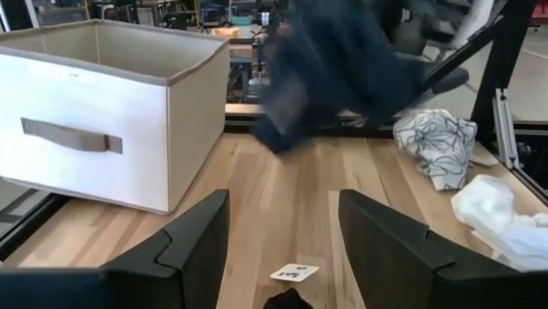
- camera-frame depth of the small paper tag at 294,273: 37.7 centimeters
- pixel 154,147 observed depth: 41.1 centimeters
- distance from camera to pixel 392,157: 61.3 centimeters
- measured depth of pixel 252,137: 69.4 centimeters
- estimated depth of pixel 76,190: 46.5 centimeters
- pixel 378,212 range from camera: 8.7 centimeters
